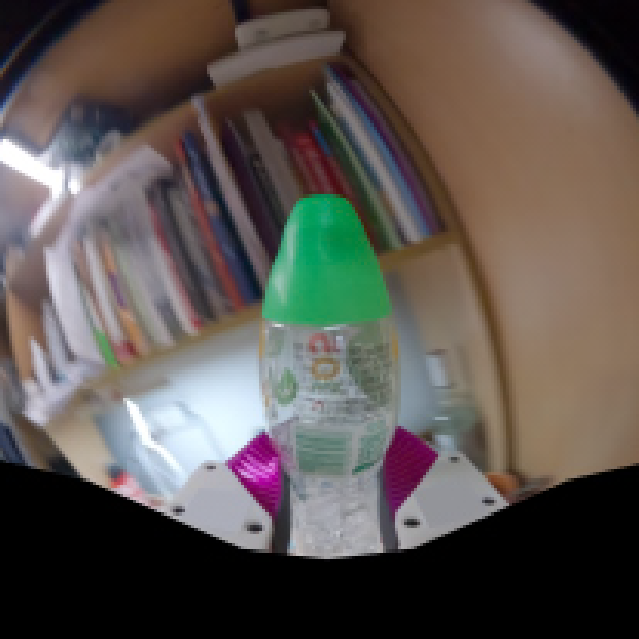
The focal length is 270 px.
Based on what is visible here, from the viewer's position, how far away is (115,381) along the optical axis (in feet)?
0.990

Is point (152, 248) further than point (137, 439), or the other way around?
point (137, 439)

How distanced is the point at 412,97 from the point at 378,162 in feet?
0.347

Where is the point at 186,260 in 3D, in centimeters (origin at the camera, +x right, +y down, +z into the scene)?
(-18.4, -8.0, 33.6)

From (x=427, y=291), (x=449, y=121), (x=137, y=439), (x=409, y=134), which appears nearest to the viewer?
(x=449, y=121)

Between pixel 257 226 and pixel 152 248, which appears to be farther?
pixel 152 248

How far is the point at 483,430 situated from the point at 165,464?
851 mm

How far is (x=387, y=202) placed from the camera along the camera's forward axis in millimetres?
305

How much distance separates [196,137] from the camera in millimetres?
297

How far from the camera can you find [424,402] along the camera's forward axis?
0.647m

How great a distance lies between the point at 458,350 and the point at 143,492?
899mm

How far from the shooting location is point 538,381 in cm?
23.1

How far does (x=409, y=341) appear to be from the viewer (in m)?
0.662

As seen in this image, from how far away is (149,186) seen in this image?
32.4 cm

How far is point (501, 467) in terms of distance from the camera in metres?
0.318

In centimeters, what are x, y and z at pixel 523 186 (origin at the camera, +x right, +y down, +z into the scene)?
(17.7, -11.5, 16.2)

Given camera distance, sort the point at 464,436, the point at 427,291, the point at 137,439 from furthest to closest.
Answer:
the point at 137,439, the point at 427,291, the point at 464,436

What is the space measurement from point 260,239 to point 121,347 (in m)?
0.269

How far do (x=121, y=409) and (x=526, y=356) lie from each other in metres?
1.013

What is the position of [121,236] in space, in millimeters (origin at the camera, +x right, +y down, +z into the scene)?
(-320, -131, 331)

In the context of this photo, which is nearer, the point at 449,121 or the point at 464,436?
the point at 449,121

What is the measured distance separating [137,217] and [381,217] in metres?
0.367

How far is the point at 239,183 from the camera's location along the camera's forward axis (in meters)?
0.306
